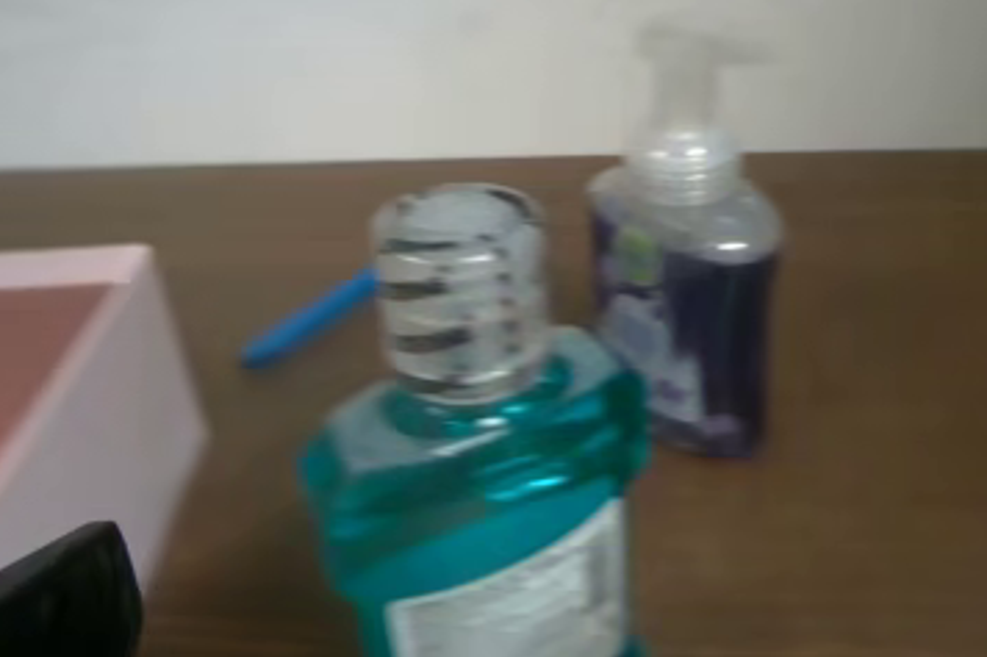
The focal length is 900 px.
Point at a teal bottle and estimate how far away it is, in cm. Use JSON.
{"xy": [472, 464], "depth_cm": 17.4}
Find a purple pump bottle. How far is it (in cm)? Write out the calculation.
Position in the image: (688, 228)
Opposite edges: (594, 241), (780, 241)
Size in the image = 780 - 594 = 186 px
Physical size ≈ 7.1 cm
Distance from the camera = focal length * physical size / size in the image = 900 * 7.1 / 186 = 34.4 cm
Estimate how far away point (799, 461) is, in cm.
35.1
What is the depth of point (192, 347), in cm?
43.6
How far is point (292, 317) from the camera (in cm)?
45.4
